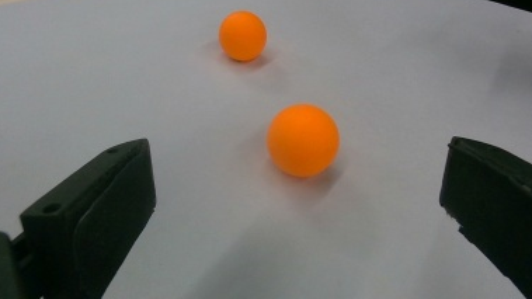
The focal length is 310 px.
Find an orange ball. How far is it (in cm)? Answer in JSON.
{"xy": [302, 135], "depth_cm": 15.3}
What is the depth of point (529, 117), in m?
0.242
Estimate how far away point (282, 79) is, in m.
0.250
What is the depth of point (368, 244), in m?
0.152
